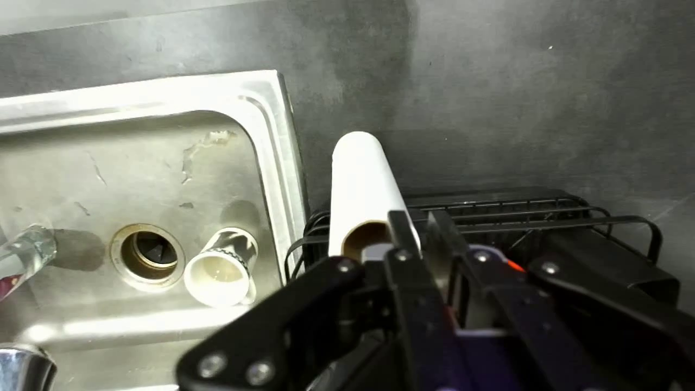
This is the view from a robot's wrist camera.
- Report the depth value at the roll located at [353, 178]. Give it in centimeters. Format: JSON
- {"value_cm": 28.5}
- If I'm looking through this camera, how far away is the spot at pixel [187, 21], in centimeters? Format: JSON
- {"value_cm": 37.2}
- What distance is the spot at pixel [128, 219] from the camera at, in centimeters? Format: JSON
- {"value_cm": 61.8}
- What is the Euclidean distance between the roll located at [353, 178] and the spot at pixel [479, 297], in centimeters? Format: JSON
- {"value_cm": 17.4}
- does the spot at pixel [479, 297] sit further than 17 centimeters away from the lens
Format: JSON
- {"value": false}
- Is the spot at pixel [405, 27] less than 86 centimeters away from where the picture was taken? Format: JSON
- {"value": true}
